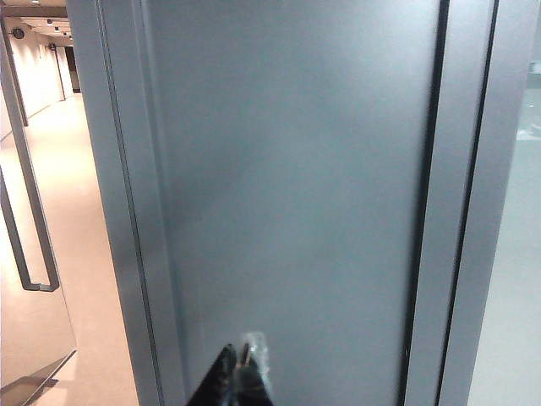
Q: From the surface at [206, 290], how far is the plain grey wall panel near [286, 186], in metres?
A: About 0.124 metres.
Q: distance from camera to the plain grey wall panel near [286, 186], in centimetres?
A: About 29.9 centimetres.
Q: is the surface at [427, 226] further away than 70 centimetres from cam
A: No.
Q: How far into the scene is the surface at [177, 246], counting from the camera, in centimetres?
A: About 32.9 centimetres.
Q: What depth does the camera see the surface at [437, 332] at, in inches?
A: About 13.0 inches.
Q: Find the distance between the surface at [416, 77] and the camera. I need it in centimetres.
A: About 25.8 centimetres.
